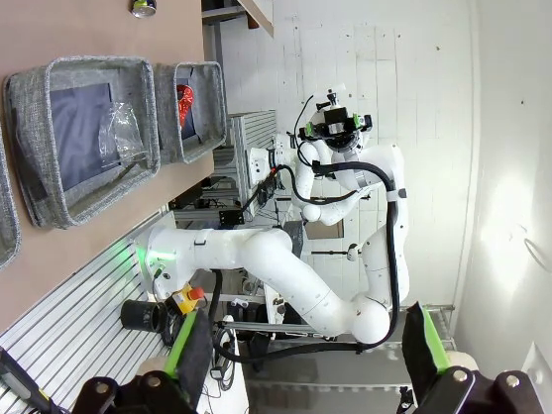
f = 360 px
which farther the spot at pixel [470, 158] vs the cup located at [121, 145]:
The spot at pixel [470, 158]
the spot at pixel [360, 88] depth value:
3.44 meters
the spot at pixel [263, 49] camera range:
3.52 meters
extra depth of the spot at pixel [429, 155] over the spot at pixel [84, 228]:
2.93 meters
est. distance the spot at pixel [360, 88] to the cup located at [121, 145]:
3.21 meters
